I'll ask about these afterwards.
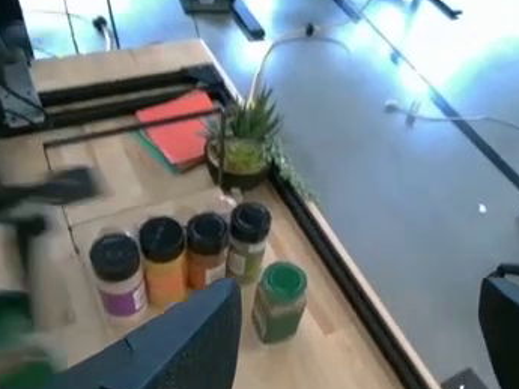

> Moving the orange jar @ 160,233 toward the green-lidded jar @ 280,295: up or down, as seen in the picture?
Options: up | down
down
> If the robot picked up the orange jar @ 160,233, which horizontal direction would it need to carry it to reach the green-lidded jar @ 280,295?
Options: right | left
right
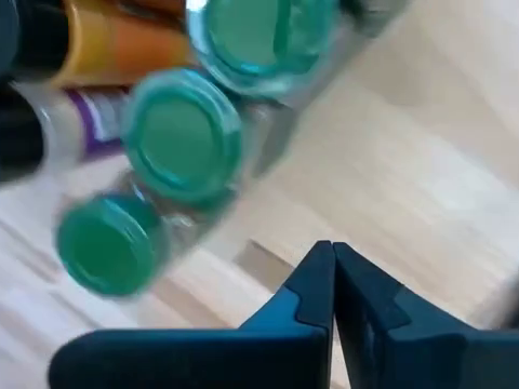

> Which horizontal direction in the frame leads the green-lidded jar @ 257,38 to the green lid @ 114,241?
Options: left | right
left
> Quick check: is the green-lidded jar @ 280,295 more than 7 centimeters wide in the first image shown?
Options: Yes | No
No
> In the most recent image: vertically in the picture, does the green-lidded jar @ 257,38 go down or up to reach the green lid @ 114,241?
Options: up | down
down
